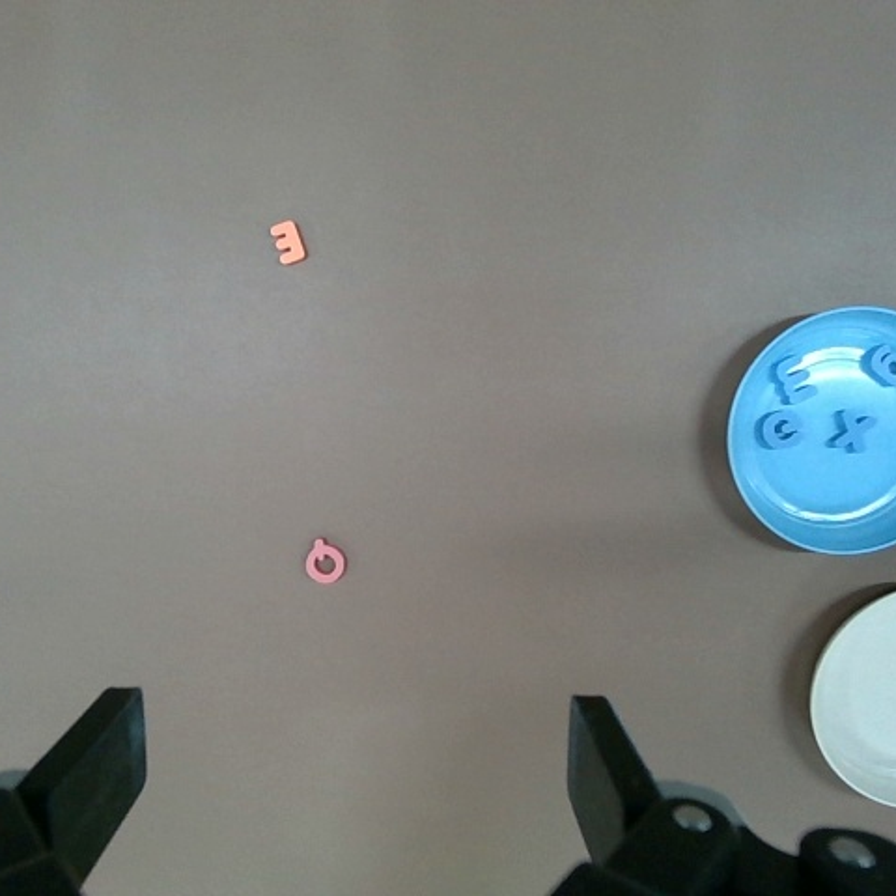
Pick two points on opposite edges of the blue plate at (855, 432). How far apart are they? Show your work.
Physical size ~ 19.8 cm
Opposite edges: (823, 311), (882, 547)
Apparent size = sqrt((882 - 823)**2 + (547 - 311)**2) = 243 px
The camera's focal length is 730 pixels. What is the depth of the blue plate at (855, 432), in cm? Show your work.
Depth = focal length * physical size / apparent size = 730 * 19.8 / 243 = 59.5 cm
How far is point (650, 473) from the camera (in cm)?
60.5
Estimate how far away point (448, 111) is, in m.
0.575
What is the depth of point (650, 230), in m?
0.581
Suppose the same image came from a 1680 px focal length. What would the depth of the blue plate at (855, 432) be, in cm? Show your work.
Depth = focal length * physical size / apparent size = 1680 * 19.8 / 243 = 136.9 cm
